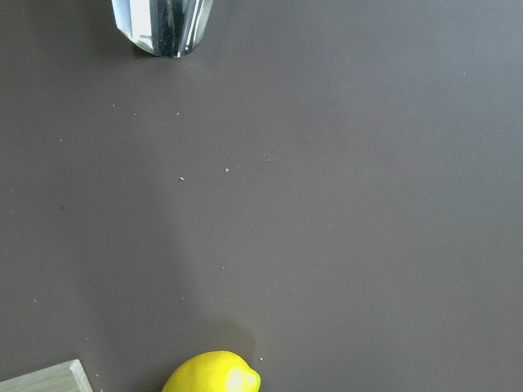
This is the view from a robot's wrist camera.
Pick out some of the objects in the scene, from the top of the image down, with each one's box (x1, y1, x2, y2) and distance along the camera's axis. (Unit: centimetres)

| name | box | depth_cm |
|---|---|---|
| shiny metal cup | [112, 0, 213, 58] | 30.1 |
| yellow lemon | [162, 351, 261, 392] | 30.8 |

